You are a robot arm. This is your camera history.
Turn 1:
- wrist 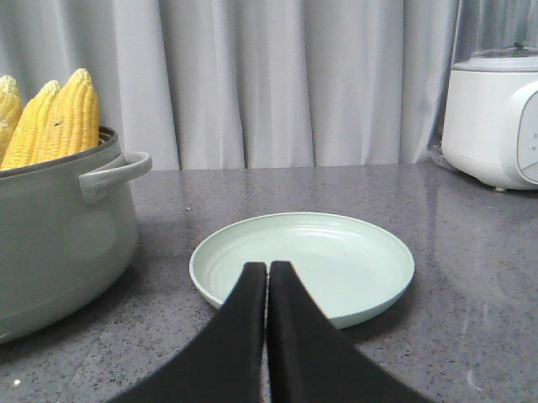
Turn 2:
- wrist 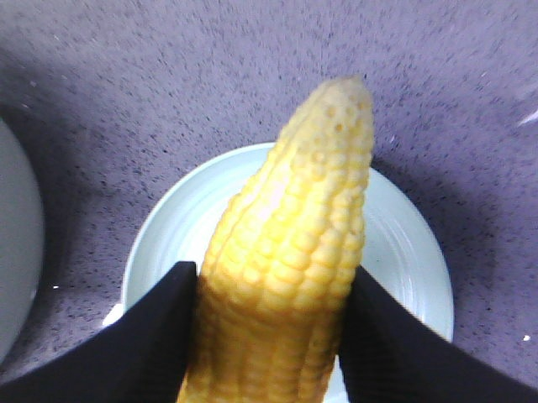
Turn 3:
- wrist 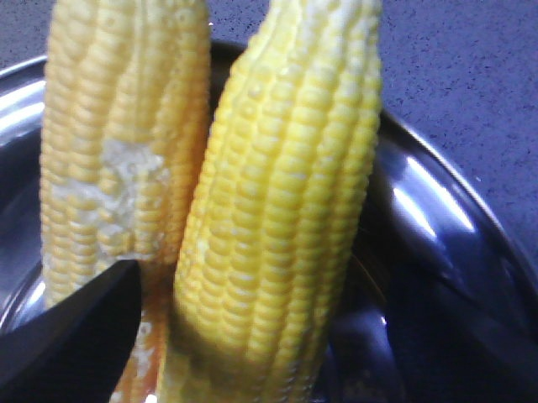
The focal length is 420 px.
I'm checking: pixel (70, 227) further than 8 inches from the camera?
No

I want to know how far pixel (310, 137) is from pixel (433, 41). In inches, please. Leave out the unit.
9

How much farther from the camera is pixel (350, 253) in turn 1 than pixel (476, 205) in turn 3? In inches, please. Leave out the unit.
12

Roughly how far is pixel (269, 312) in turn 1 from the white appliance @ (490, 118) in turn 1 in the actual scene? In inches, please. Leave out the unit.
22

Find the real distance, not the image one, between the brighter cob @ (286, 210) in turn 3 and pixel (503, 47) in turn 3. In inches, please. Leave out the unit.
10

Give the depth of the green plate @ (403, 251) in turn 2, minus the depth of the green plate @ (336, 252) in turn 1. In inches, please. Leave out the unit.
-6

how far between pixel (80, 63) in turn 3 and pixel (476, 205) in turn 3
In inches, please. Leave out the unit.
4

